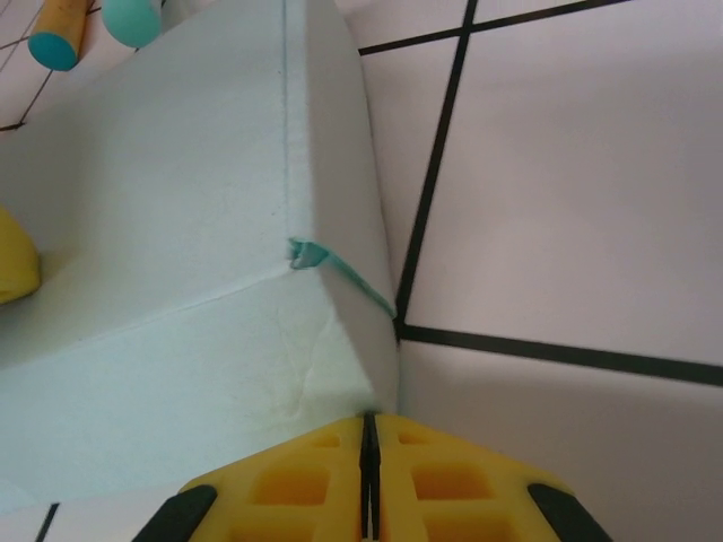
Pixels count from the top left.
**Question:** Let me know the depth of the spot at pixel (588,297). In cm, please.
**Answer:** 9

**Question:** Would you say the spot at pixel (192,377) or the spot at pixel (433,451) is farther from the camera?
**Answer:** spot at pixel (192,377)

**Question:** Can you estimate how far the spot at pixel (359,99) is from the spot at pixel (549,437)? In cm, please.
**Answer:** 11

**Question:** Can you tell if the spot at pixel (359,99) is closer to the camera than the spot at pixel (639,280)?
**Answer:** no

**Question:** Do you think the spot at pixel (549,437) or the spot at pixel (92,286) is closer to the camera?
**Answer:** spot at pixel (549,437)

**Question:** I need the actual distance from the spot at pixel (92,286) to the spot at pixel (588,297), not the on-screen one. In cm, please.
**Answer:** 11

